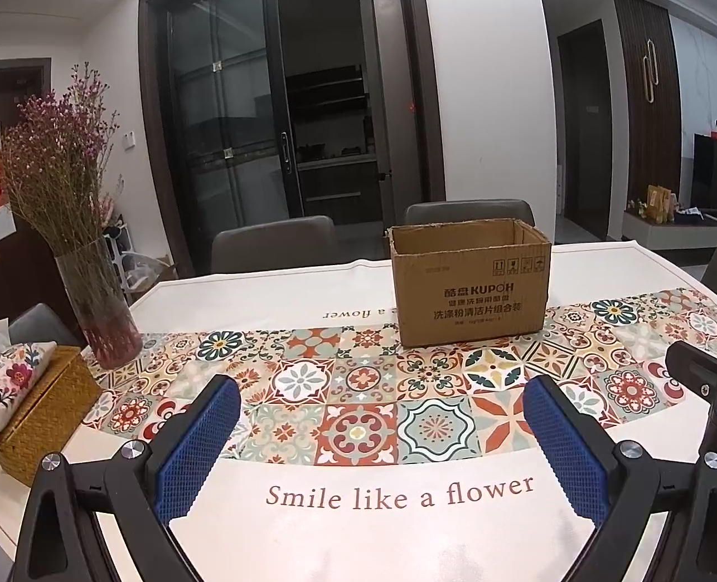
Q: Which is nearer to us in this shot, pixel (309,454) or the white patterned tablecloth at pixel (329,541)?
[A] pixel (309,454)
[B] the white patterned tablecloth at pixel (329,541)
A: [B] the white patterned tablecloth at pixel (329,541)
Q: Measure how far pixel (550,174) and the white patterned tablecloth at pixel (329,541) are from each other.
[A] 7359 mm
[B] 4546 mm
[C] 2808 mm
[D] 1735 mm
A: [D] 1735 mm
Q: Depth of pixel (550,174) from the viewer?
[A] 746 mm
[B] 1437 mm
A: [B] 1437 mm
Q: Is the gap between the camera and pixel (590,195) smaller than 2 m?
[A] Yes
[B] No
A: [B] No
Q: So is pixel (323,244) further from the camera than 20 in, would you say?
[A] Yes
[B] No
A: [A] Yes
